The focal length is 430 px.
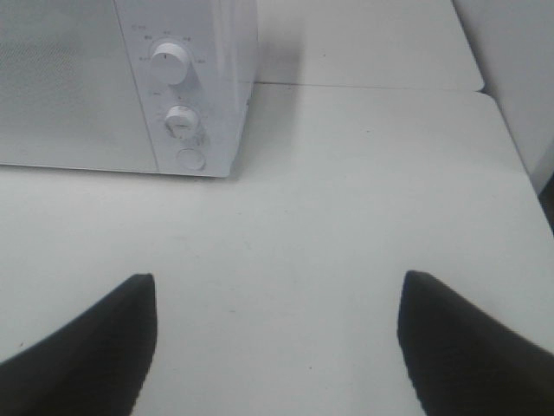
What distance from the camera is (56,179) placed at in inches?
23.24

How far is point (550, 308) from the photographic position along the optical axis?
45.6cm

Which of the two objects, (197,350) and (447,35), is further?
(447,35)

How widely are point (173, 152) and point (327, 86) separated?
1.062ft

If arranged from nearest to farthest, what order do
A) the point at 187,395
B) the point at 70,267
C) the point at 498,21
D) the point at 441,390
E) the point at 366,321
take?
the point at 441,390 < the point at 187,395 < the point at 366,321 < the point at 70,267 < the point at 498,21

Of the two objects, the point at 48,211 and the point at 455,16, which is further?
the point at 455,16

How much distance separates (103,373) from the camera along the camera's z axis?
0.283 ft

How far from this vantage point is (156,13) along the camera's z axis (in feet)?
1.35

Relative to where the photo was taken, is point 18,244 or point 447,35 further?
point 447,35

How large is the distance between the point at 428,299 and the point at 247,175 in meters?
0.50

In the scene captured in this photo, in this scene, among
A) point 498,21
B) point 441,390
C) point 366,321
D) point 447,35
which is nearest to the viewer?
point 441,390

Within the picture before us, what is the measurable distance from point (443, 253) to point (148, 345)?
453 mm

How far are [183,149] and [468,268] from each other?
36.2 centimetres

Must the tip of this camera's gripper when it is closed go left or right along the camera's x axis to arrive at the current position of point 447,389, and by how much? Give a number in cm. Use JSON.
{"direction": "right", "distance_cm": 3.6}

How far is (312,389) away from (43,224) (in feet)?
1.24

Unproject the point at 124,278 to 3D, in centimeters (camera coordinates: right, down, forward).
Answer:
(-16.9, 9.7, 48.2)

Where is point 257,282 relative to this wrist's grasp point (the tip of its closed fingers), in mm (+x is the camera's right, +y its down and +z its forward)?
(-22, 70, 356)

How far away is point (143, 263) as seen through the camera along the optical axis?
0.50 metres

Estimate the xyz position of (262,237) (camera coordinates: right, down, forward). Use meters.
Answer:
(-0.017, 0.057, 0.520)

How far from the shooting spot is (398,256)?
19.71 inches

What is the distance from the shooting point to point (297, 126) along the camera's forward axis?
667 millimetres

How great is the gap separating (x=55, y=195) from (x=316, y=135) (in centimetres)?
36.9

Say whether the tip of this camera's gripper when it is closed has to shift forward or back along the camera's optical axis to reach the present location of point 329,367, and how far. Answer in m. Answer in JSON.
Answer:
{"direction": "forward", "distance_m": 0.292}

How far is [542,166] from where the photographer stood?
57.7 centimetres

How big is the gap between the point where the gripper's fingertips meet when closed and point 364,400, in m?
0.32

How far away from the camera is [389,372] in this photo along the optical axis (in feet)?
1.34

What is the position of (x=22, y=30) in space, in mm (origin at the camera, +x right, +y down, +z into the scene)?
(-254, -160, 436)
